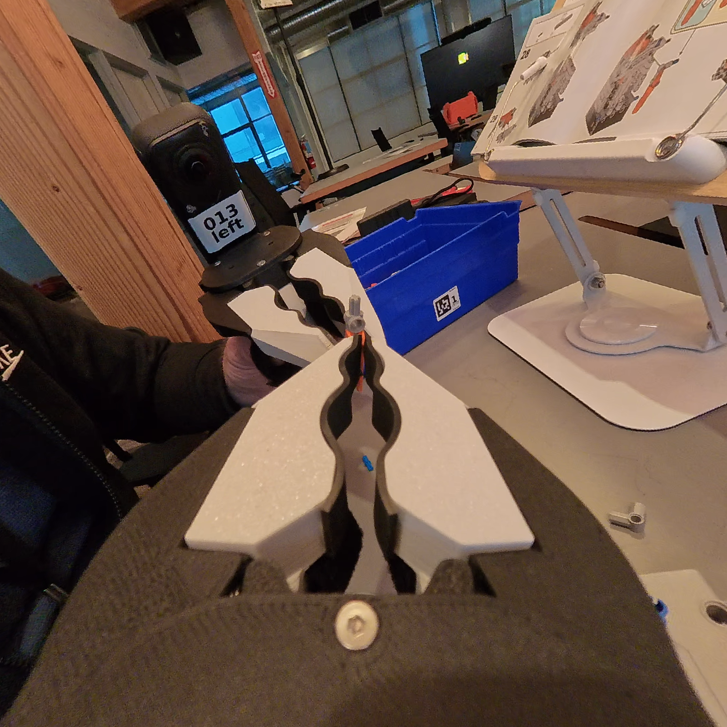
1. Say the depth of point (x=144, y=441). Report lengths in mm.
441 mm
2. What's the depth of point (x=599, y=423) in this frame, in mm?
277 mm
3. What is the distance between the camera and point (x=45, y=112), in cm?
55.0 cm
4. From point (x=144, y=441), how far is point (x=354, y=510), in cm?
30.2 cm
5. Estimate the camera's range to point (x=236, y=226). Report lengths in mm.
250 mm
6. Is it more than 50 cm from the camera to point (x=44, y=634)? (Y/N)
N
